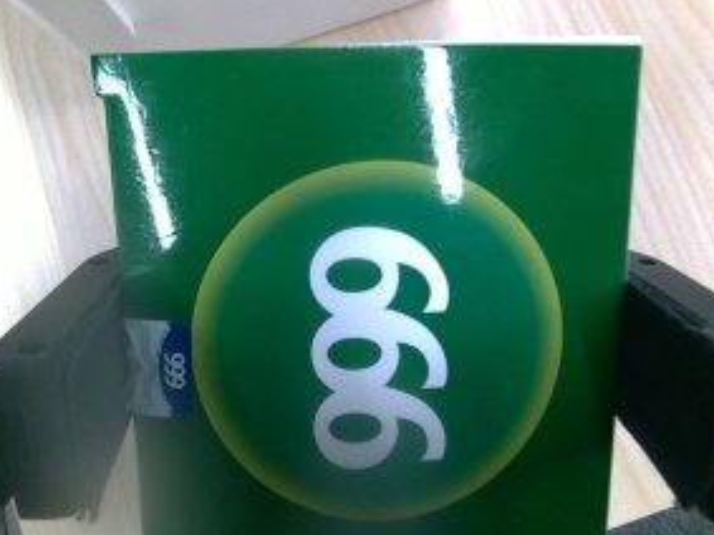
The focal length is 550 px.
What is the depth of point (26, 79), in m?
0.242
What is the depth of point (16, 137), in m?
0.240
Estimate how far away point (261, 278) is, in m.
0.078
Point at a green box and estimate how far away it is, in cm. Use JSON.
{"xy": [372, 193], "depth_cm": 7.6}
